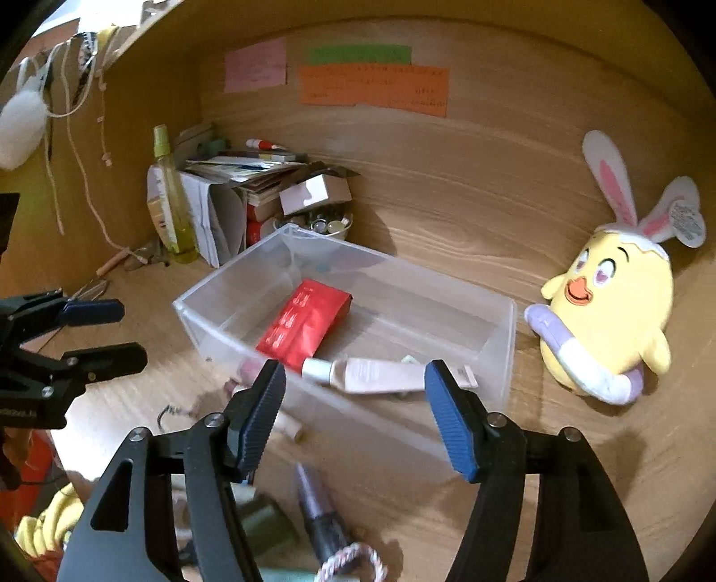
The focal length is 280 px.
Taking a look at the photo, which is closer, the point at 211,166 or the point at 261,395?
the point at 261,395

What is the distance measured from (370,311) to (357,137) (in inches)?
9.19

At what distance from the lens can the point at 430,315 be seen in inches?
11.07

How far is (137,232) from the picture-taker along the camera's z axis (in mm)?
395

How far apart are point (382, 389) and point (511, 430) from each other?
15.3 cm

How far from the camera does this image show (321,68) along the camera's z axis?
0.930 ft

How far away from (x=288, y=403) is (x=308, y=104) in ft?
1.261

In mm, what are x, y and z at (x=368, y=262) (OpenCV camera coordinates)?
(16, -36, 278)

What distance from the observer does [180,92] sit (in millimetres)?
339

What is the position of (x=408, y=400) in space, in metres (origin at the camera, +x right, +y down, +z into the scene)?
(0.049, 0.090, 0.230)

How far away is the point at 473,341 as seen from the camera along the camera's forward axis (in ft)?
0.887

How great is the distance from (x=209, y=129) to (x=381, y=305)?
1.525ft

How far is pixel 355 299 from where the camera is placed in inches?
12.51

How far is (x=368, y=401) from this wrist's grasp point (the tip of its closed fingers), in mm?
115

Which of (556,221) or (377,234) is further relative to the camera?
(377,234)

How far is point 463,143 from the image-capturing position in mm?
273

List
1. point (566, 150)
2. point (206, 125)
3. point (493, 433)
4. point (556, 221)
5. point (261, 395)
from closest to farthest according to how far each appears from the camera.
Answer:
point (493, 433) → point (261, 395) → point (566, 150) → point (556, 221) → point (206, 125)

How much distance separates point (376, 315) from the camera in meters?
0.309

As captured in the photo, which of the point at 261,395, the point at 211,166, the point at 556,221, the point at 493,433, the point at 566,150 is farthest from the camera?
the point at 211,166

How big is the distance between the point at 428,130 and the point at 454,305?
0.213 metres

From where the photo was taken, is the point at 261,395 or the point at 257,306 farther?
the point at 257,306

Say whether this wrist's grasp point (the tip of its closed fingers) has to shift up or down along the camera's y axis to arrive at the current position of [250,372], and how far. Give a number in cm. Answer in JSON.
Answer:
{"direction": "down", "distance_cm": 2.2}

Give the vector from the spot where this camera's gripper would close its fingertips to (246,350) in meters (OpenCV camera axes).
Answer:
(-0.073, -0.001, 0.045)

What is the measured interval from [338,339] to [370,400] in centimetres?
7.6

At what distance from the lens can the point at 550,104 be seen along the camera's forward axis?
18.8 centimetres

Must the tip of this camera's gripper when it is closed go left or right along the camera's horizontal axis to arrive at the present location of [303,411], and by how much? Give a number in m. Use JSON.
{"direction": "left", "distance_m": 0.038}

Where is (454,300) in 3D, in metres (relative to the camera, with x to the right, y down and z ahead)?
(0.098, 0.002, 0.255)
